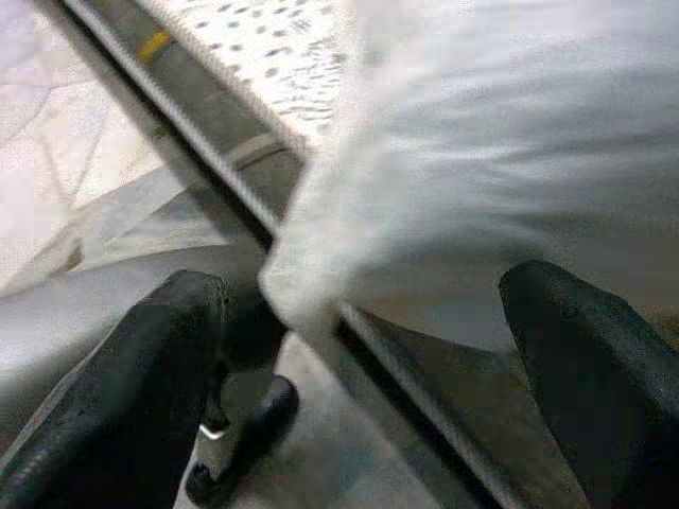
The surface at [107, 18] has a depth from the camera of 38.3 cm.
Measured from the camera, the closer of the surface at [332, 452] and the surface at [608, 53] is the surface at [608, 53].
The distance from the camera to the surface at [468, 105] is 7.8 cm.
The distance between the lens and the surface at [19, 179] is 84.8 cm.
